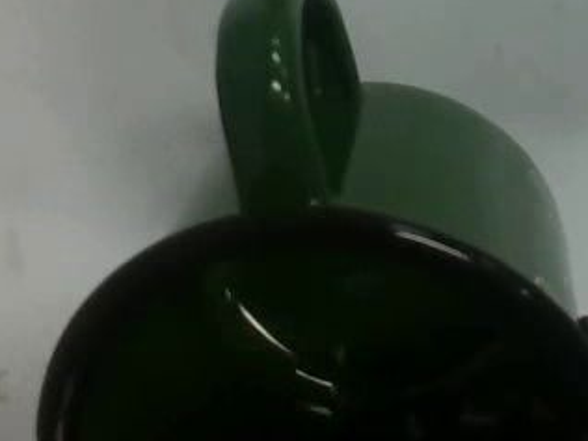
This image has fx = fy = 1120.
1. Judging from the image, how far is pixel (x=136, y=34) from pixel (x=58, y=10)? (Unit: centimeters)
2.2 centimeters.
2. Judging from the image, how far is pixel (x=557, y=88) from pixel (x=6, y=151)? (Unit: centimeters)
14.5 centimeters.
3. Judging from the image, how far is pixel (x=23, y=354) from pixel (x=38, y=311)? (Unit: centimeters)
1.3 centimeters.
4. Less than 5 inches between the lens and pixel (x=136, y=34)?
Nope.
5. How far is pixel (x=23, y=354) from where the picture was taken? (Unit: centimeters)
31.4 centimeters.
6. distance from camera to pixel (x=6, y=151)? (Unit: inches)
12.1 inches.
